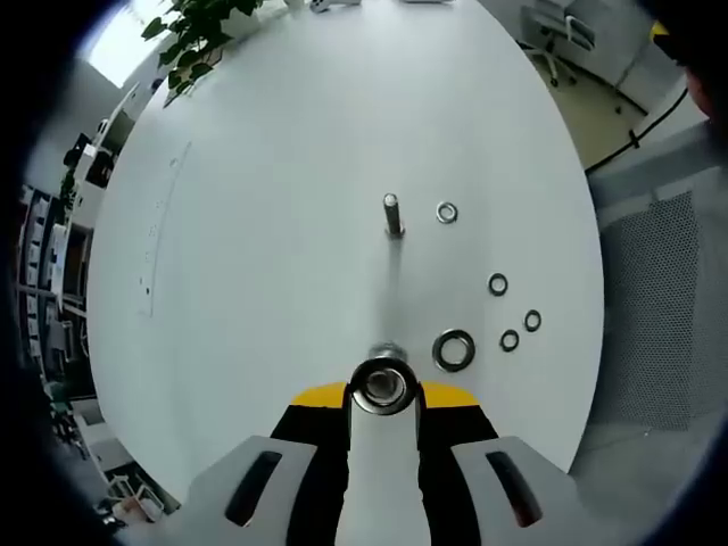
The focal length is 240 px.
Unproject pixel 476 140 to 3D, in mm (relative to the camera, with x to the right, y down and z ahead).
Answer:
(98, -142, 206)

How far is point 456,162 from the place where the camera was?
0.205 meters

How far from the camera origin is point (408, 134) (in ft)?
0.702

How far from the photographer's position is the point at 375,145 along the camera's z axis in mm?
216

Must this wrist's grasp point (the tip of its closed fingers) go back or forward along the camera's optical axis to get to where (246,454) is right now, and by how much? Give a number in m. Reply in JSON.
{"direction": "back", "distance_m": 0.077}

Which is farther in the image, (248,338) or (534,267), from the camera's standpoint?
(248,338)

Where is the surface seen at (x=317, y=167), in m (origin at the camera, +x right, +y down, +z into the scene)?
(-0.064, -0.111, 0.220)

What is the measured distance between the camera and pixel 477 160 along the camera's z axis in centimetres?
20.3

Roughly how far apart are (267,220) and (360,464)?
259 mm

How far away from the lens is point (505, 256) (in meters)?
0.190

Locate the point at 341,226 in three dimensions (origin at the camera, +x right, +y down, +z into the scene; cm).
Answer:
(-3.5, -4.5, 20.8)

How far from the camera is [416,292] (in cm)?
19.5

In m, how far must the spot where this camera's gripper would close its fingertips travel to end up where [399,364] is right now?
0.013

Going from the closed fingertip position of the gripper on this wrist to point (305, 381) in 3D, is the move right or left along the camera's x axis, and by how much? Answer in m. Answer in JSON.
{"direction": "left", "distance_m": 0.066}

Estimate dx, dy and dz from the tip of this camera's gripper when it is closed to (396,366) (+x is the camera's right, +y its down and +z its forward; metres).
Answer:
(0.011, -0.001, 0.002)

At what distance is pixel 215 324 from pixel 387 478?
24.0 centimetres

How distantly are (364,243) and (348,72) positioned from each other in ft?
0.846

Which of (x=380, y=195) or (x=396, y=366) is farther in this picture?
(x=380, y=195)

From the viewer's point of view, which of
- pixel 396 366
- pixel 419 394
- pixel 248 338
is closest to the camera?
pixel 419 394

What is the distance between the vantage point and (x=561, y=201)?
0.620 feet

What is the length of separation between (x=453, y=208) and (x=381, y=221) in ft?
0.212

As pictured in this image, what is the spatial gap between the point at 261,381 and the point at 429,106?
342mm

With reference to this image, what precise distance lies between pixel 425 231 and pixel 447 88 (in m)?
0.199

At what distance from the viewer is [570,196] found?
7.41 inches

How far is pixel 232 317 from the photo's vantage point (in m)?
0.211

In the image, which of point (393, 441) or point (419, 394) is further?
point (393, 441)

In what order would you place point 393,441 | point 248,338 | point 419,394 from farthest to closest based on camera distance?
point 248,338, point 393,441, point 419,394
